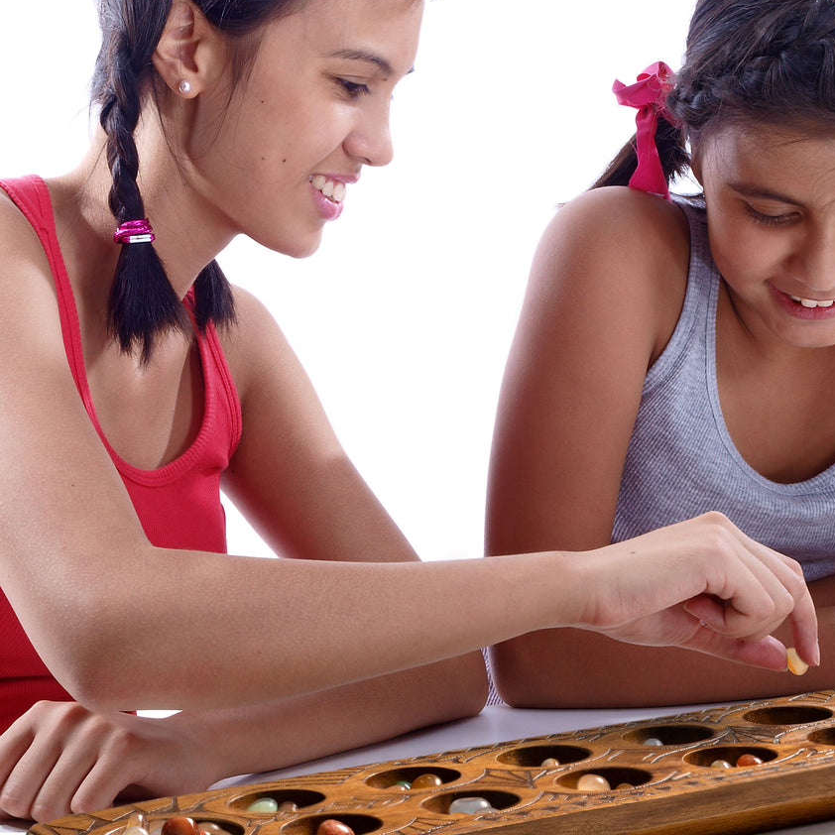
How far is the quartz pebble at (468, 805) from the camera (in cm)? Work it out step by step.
Endpoints: (448, 811), (494, 809)
Real span ~ 2.5 cm
Span in the image = sqrt((494 - 448)**2 + (811 - 809)**2) = 46 px
Focal length ~ 1250 px
Depth = focal length * real span / span in the image = 1250 * 2.5 / 46 = 67.9 cm
